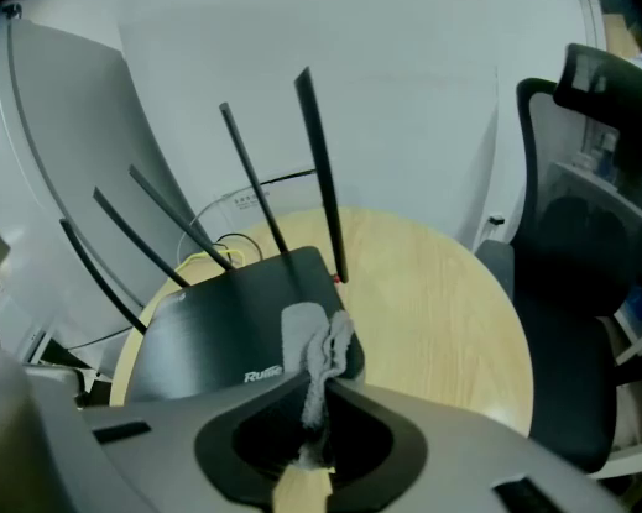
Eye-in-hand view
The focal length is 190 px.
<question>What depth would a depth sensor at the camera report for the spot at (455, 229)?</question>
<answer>22.4 in.</answer>
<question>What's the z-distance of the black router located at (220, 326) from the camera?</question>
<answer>6.5 in.</answer>
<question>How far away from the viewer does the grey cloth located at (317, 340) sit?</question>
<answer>4.5 in.</answer>
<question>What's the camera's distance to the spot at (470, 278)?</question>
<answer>8.0 in.</answer>
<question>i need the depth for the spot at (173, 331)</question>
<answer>6.8 in.</answer>
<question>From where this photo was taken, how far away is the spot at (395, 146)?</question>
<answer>17.0 in.</answer>
